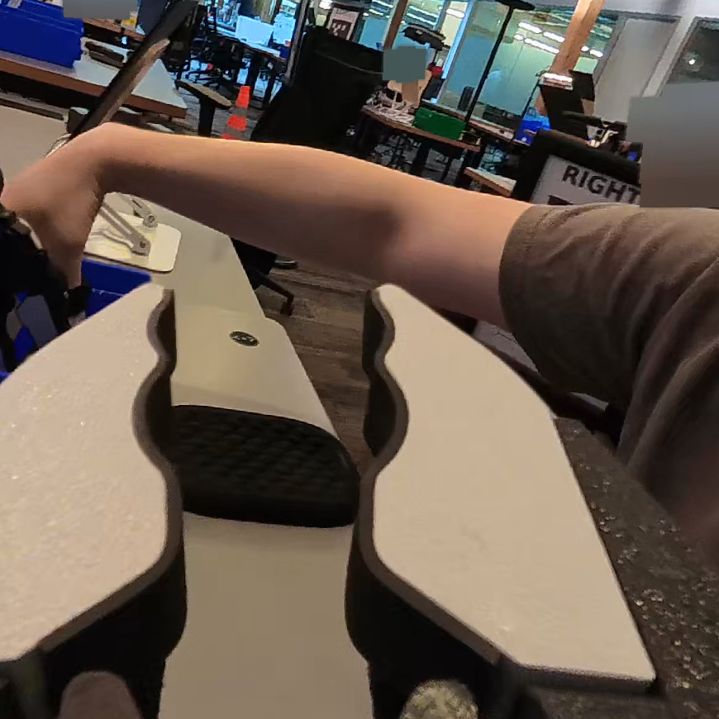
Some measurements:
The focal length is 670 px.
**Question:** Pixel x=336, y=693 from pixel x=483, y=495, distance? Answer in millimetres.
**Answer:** My estimate is 361 millimetres.

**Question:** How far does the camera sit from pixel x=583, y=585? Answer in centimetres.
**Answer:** Estimated at 7.5 centimetres.

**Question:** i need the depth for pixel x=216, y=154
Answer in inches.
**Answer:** 18.9 inches or so.

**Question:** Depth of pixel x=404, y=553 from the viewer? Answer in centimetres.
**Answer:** Maybe 7.6 centimetres.

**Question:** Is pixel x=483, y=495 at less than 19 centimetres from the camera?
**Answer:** Yep

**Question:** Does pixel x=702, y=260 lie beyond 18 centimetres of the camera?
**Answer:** Yep

